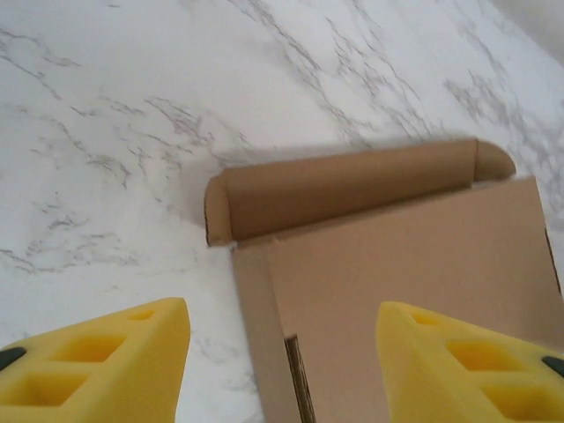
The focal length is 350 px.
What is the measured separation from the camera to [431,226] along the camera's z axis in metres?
0.242

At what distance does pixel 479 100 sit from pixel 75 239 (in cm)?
43.1

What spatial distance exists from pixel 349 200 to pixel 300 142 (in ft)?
0.197

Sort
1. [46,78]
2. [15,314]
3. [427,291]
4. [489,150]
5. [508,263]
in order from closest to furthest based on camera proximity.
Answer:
1. [15,314]
2. [46,78]
3. [427,291]
4. [508,263]
5. [489,150]

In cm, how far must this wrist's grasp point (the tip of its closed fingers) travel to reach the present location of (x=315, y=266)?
10.1

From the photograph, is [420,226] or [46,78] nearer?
[46,78]

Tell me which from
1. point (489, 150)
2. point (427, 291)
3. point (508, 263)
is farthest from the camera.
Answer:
point (489, 150)

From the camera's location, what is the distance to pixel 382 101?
0.325m

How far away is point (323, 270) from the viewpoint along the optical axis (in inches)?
7.74

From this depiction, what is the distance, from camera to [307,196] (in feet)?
0.833

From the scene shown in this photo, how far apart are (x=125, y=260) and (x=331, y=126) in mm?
190

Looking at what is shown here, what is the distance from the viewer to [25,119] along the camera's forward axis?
0.633ft

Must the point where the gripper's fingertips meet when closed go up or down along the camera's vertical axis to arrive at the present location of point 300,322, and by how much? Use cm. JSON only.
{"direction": "down", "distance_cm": 3.1}

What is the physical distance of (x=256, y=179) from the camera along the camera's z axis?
23.3 cm

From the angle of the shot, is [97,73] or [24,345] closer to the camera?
[24,345]

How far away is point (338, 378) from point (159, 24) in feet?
0.841

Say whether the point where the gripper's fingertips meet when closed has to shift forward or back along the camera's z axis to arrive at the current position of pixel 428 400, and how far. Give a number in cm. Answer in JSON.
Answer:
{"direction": "back", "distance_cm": 3.1}

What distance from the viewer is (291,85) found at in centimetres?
28.1

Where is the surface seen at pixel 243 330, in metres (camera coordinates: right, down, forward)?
(-0.025, 0.080, 0.229)

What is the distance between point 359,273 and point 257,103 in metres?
0.147

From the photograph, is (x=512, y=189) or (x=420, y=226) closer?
(x=420, y=226)

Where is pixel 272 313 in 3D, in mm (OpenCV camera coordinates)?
(-4, 56, 186)

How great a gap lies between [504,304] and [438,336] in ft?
0.818

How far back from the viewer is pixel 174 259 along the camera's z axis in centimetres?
21.7

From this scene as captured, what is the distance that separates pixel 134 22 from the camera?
0.230 meters

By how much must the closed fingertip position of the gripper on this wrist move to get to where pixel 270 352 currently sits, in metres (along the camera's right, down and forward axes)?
(-0.007, 0.054, 0.105)

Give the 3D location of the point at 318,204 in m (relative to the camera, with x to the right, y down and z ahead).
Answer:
(0.028, -0.004, 0.260)
